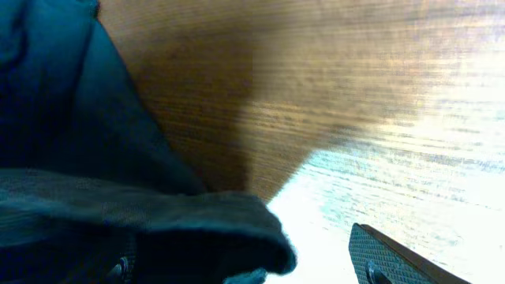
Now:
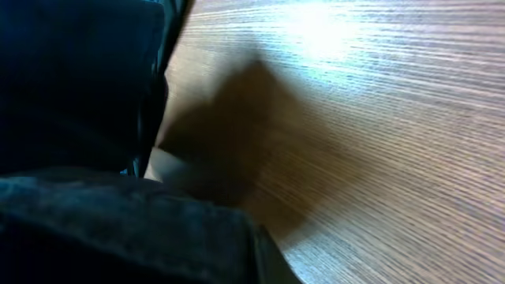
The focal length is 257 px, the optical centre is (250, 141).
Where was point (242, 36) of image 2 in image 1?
out of view
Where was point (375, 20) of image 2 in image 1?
out of view
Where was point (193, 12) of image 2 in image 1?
out of view
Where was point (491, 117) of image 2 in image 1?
out of view
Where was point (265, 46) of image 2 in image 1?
out of view
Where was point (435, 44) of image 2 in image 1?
out of view
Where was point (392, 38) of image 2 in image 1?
out of view
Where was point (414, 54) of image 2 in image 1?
out of view
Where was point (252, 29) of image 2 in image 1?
out of view
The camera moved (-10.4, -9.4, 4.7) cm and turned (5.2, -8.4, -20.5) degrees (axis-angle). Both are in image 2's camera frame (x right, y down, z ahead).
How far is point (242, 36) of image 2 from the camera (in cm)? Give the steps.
Match in image 1: out of view, so can't triangulate
Depth ≈ 24.5 cm
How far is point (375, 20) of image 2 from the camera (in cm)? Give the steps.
Match in image 1: out of view, so can't triangulate
Depth ≈ 15.9 cm
